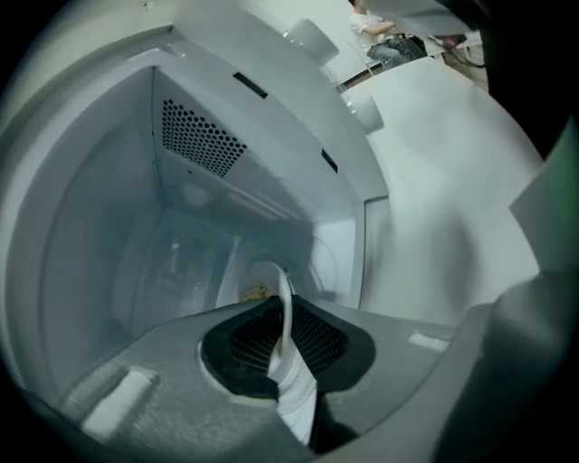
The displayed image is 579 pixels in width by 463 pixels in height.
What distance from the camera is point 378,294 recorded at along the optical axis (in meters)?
0.121

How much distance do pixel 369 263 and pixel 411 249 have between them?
4.9 cm

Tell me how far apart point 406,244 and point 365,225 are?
55mm

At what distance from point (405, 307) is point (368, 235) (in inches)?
3.58

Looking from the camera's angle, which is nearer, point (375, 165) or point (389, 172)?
point (375, 165)

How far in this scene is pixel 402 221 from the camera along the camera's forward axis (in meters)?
0.134

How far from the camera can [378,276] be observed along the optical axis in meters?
0.130

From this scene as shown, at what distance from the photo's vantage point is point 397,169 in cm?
16.2

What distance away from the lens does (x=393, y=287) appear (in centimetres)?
11.5

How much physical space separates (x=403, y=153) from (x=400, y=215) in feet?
0.387

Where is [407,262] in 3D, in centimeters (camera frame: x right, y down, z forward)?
(12.5, 3.4, 11.4)

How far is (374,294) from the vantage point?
0.408ft

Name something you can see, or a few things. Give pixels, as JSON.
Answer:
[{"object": "microwave", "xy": [109, 227]}, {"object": "plate", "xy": [287, 310]}]

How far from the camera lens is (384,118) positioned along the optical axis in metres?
0.216

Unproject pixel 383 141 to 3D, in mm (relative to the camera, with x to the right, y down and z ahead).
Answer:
(178, -165, 198)

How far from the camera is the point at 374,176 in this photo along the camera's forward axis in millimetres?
125
